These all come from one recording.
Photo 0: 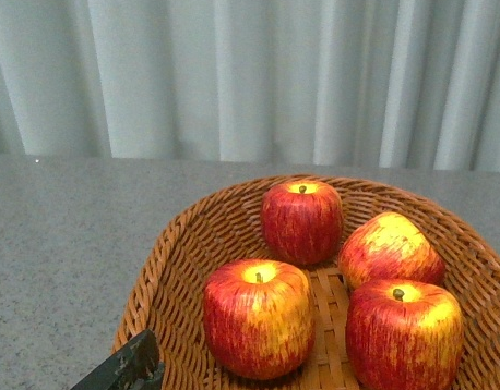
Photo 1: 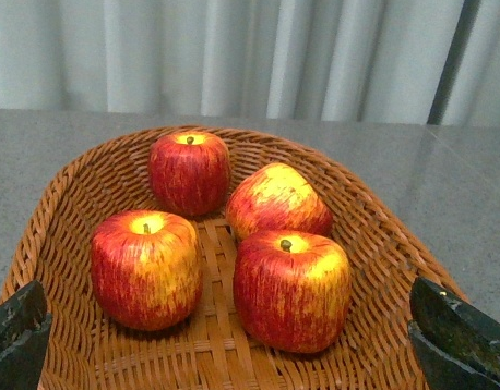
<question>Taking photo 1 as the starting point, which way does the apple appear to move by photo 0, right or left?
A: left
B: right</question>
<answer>B: right</answer>
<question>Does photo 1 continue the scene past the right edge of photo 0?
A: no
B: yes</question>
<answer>B: yes</answer>
